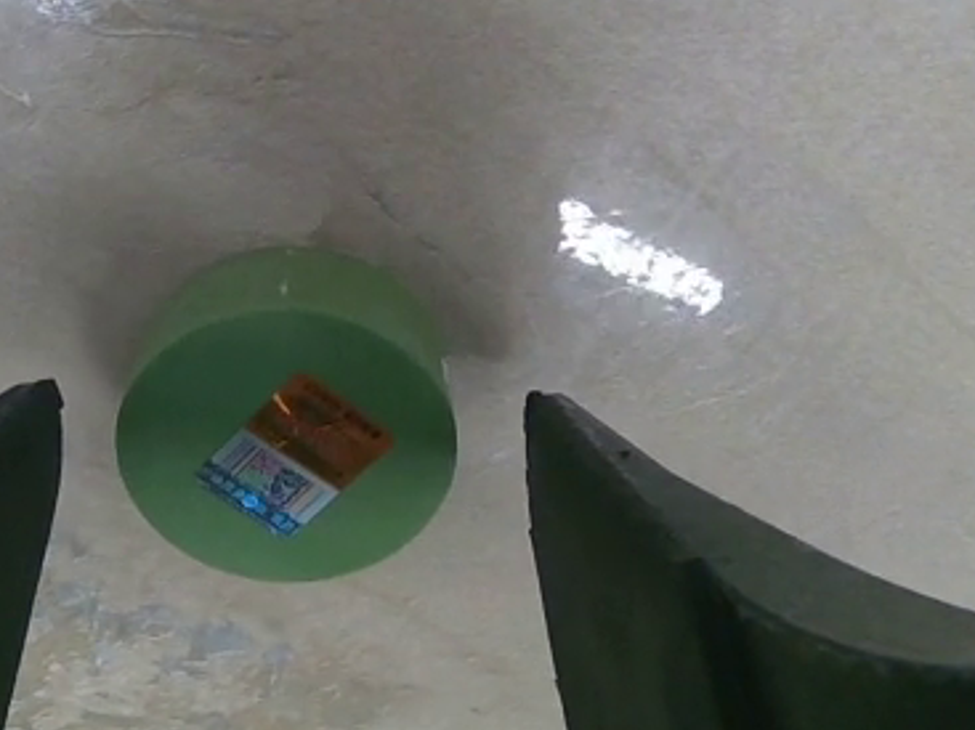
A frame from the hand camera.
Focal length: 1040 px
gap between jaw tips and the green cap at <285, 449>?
0.6 centimetres
